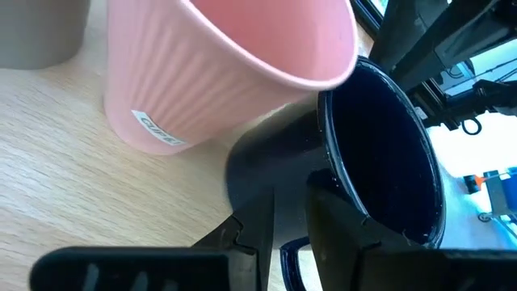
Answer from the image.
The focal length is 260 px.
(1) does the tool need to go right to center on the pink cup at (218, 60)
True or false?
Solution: false
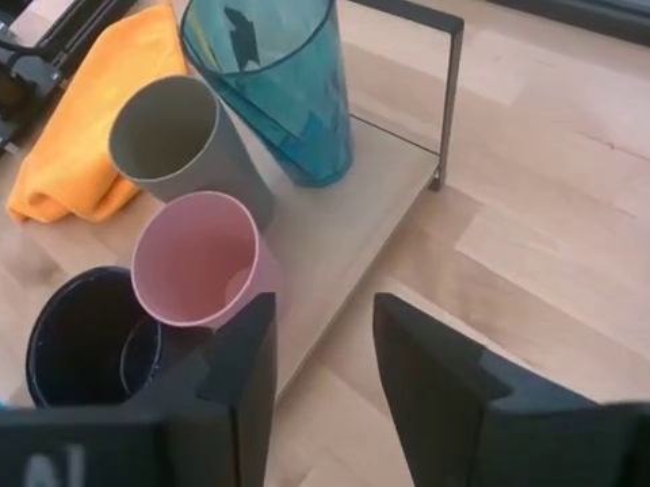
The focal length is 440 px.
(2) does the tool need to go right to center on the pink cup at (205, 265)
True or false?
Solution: false
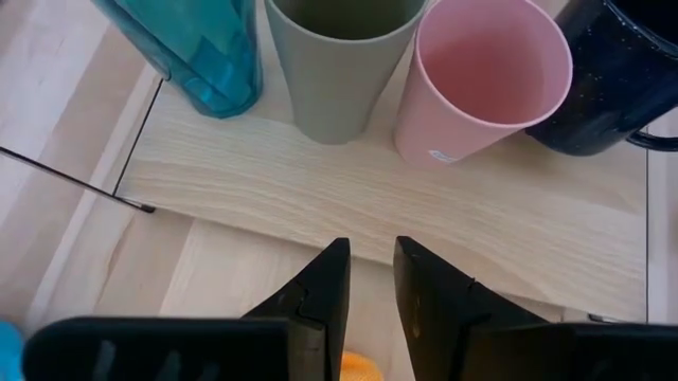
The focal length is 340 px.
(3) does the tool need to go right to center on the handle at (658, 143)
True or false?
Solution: true
